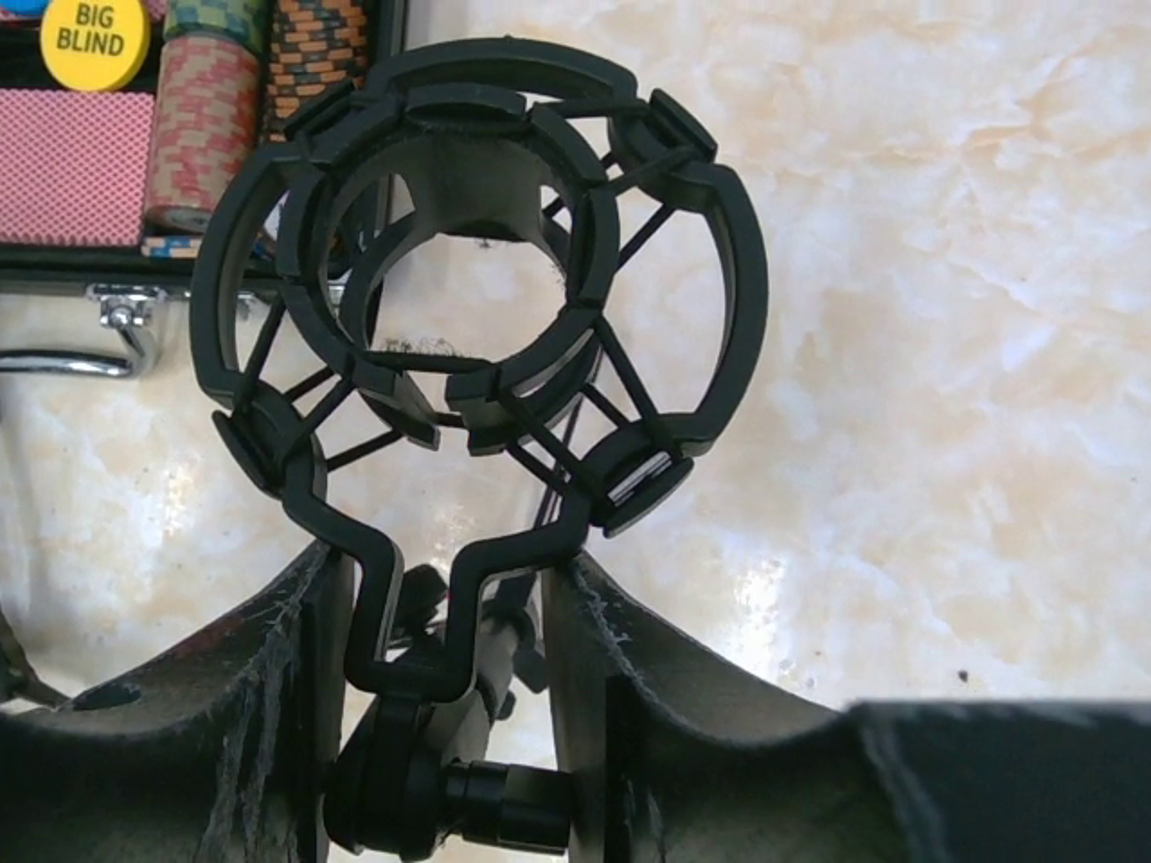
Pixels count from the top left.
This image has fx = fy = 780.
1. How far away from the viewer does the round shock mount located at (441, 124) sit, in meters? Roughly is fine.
0.13 meters
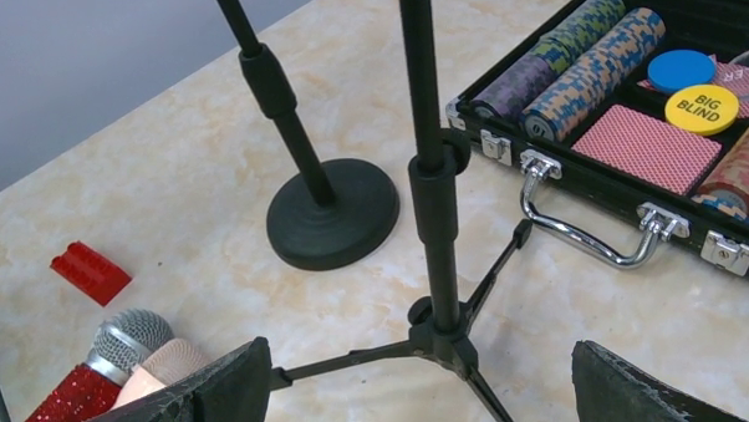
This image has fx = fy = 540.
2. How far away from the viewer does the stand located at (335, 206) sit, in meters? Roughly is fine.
0.42 meters
